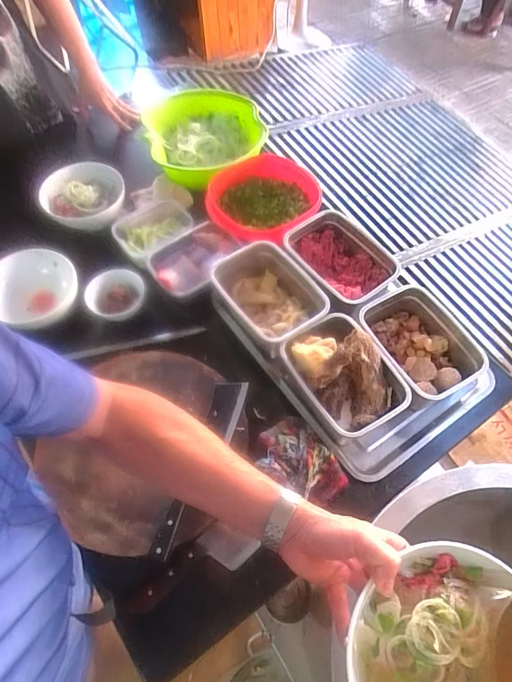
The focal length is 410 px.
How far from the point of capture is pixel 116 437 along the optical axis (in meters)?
0.41

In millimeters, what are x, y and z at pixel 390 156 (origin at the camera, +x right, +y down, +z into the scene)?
(685, -903, 2163)

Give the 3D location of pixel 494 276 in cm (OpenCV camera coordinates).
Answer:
(108.8, -28.0, 184.9)

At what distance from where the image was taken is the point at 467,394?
0.70 meters

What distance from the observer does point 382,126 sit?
91.37 inches

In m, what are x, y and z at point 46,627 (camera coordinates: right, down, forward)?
(-0.178, 0.246, 0.333)

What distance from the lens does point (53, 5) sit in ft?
3.20

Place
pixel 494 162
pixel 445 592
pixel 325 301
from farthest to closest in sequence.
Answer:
1. pixel 494 162
2. pixel 325 301
3. pixel 445 592

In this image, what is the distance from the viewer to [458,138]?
2412 mm

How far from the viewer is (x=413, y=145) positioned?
2334 millimetres

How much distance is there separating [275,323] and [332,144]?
1.64 meters

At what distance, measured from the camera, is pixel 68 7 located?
101.5cm

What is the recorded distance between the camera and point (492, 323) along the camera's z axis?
5.533 feet

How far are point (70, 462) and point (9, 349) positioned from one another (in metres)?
0.40

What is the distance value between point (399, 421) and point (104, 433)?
50.6cm

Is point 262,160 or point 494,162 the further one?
point 494,162

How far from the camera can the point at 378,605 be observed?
1.161 feet

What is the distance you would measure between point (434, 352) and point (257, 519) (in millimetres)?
495

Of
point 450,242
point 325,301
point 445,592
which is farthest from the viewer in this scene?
point 450,242

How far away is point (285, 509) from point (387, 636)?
14.4 cm

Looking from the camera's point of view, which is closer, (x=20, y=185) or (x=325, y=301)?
(x=325, y=301)

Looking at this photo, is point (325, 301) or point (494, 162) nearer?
point (325, 301)

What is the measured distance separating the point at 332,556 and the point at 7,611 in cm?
26.1
